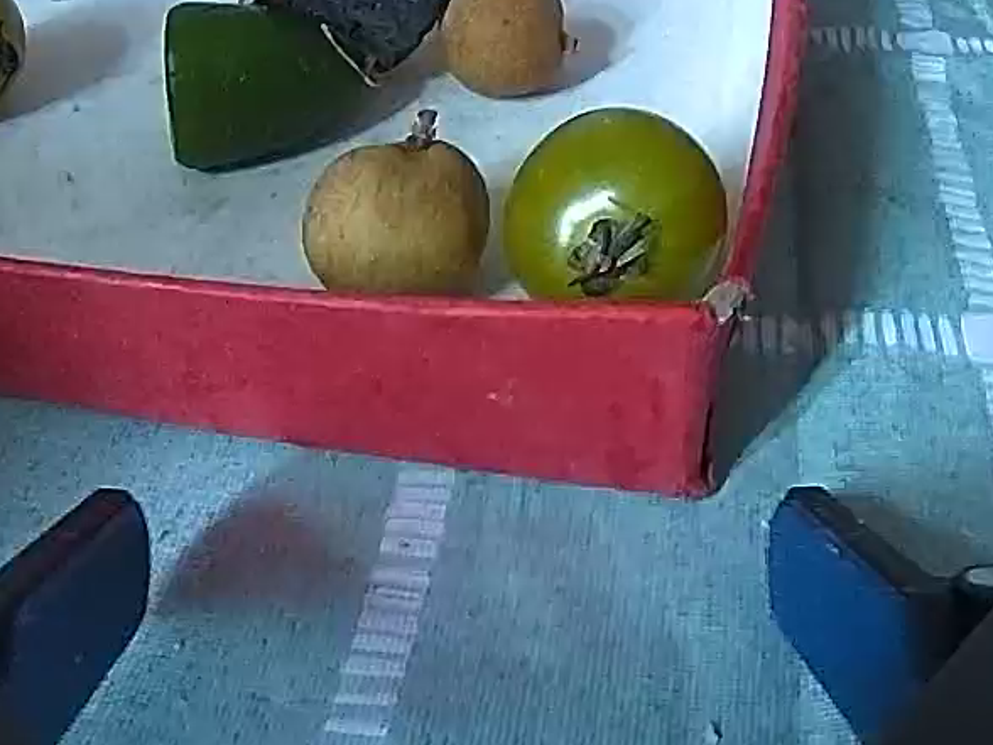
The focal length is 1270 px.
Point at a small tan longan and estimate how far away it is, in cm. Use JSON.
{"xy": [504, 32], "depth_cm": 24.5}
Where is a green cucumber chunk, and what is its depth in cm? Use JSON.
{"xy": [247, 87], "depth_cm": 22.8}
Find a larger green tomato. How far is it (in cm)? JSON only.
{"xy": [613, 205], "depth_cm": 18.0}
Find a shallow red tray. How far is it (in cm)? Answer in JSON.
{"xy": [70, 328], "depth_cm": 17.4}
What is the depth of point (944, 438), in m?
0.177
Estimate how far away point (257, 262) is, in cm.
21.8
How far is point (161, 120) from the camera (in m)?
0.257
